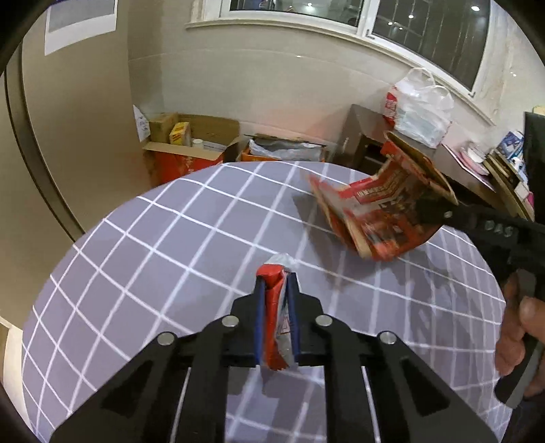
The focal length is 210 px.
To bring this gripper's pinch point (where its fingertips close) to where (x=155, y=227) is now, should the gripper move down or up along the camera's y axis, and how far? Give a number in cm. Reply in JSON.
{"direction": "up", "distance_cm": 3.6}

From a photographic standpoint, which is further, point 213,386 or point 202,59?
point 202,59

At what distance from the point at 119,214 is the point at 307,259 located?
0.17 meters

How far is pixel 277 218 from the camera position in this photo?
0.17m

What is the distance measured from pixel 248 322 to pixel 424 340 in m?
0.15

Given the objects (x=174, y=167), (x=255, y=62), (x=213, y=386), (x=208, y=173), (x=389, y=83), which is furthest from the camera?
(x=174, y=167)

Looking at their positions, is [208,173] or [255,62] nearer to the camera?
[208,173]

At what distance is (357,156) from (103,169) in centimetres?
88.4

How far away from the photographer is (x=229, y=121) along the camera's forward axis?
3.198 ft

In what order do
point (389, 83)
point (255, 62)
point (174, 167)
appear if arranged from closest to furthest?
point (389, 83) → point (255, 62) → point (174, 167)

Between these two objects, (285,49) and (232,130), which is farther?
(232,130)

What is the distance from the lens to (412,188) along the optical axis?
14.4 centimetres

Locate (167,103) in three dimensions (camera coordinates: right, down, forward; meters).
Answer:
(-0.616, -0.724, 0.942)

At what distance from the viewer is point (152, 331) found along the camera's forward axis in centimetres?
10.3

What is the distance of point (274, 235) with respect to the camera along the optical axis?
6.45 inches

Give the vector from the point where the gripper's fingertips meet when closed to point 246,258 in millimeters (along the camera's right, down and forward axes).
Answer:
(-20, -14, 17)

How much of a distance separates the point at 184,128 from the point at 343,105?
2.546 feet

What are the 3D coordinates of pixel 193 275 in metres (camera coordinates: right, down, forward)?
(-0.054, 0.032, 0.132)

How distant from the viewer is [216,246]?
15.0 cm

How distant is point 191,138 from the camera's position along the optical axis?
105.3cm

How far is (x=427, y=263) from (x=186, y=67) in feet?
3.96

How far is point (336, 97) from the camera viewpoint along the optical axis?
30.60 inches

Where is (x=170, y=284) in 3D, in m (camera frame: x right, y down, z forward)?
(-0.070, 0.038, 0.125)

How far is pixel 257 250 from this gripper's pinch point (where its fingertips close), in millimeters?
31

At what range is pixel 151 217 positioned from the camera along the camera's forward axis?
155 millimetres

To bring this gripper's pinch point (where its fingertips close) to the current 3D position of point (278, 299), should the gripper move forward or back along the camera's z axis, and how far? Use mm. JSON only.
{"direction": "back", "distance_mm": 28}

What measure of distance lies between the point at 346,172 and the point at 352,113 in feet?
2.05
